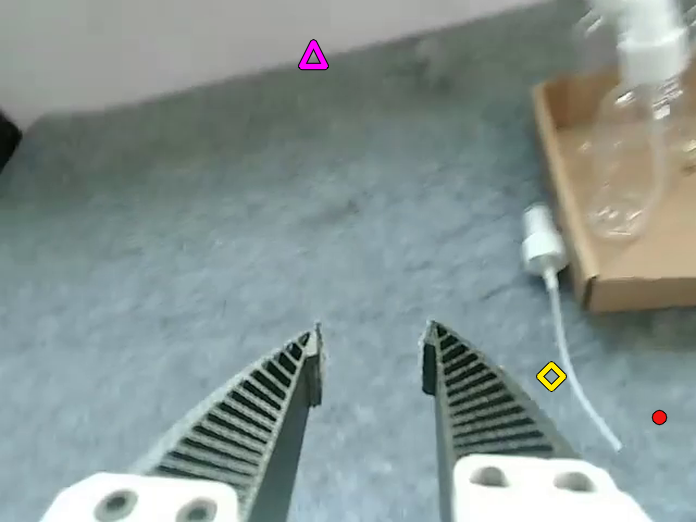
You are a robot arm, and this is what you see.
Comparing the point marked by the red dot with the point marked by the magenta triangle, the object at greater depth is the point marked by the magenta triangle.
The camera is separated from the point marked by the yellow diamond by 10 inches.
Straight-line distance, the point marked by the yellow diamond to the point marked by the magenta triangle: 14 inches.
